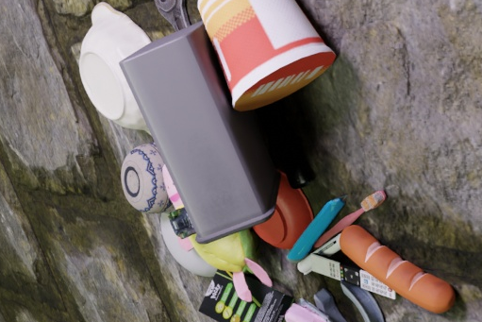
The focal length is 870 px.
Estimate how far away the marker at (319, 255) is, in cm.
113.0
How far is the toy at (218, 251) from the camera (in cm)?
123.6
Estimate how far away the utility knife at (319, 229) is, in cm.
110.9
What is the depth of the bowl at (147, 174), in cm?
132.3
